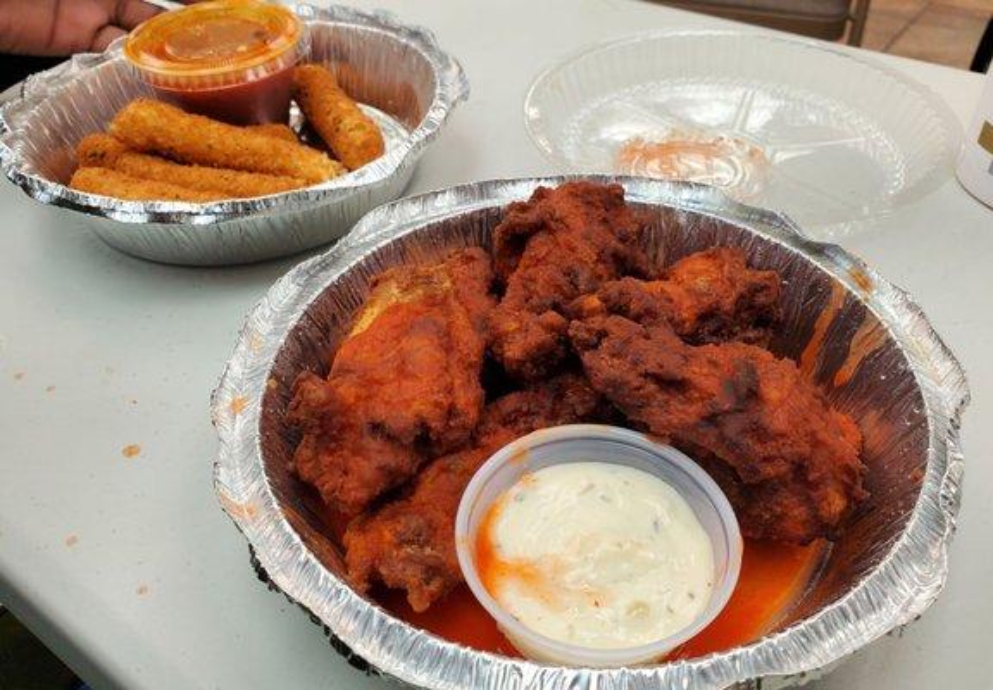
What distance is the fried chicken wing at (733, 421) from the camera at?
12.3 inches from the camera.
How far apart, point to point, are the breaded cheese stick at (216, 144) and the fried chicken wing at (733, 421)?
approx 8.8 inches
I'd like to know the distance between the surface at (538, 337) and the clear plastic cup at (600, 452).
Best guess: 1.3 inches.
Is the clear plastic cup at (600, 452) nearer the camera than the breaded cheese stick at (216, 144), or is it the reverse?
It looks like the clear plastic cup is nearer.
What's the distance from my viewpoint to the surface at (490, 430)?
About 13.4 inches from the camera.
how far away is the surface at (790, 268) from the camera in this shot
The depth is 14.6 inches.
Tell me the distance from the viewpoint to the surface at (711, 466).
12.8 inches, roughly.
